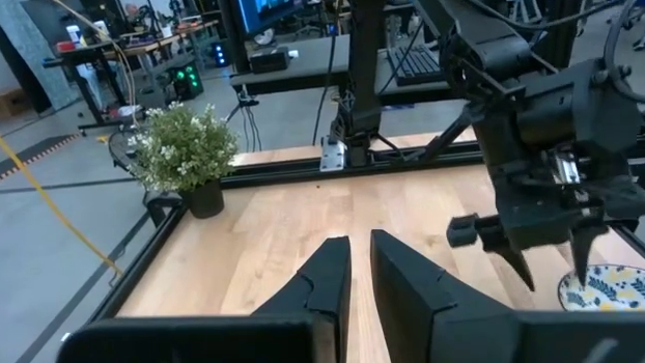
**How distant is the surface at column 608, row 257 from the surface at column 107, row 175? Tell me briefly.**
Around 136.5 inches.

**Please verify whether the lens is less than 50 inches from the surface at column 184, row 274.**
yes

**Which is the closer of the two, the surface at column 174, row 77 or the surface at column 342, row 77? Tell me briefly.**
It looks like the surface at column 342, row 77 is nearer.

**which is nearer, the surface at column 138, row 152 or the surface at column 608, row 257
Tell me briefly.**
The surface at column 608, row 257 is the nearer one.

